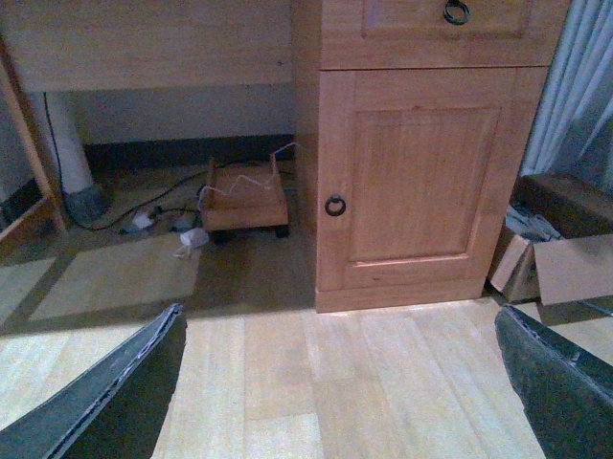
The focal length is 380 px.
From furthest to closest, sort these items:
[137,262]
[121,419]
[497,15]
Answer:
[137,262], [497,15], [121,419]

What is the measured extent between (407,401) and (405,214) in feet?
1.182

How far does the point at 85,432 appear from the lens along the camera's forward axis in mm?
62

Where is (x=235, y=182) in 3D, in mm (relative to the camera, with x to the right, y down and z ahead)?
(-258, -187, 1372)

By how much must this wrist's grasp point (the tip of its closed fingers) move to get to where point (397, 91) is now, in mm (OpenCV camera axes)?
(149, -270, 557)

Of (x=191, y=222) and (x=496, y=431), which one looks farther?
(x=191, y=222)

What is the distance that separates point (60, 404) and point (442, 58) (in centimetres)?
70.8

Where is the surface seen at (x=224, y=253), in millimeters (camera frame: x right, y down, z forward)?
(-242, 58, 1120)

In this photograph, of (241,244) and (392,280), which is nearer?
(392,280)

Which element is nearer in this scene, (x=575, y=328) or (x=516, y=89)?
(x=516, y=89)

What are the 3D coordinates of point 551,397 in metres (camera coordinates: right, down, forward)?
(0.052, 0.035, 0.081)

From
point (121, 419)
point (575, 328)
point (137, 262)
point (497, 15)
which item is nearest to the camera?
point (121, 419)

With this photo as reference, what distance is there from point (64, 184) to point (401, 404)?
1207 millimetres

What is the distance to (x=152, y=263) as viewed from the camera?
3.546 feet

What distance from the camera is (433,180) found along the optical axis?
759mm

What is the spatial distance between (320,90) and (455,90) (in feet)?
0.790

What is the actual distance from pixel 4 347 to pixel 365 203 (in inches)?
32.38

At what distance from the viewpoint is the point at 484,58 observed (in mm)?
644

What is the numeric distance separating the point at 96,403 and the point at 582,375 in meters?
0.090

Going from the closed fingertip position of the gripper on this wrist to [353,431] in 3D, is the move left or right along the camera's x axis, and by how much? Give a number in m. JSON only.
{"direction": "right", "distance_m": 0.072}

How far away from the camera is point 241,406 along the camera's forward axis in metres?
0.685

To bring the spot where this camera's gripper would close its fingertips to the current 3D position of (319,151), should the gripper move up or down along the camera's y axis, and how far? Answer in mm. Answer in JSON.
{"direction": "up", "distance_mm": 174}

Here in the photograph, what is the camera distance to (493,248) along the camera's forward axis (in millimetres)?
863

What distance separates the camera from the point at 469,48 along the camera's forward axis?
0.632 metres

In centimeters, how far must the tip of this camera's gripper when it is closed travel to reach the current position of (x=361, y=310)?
82.4

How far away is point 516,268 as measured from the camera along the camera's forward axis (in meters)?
0.853

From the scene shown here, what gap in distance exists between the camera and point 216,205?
1233 millimetres
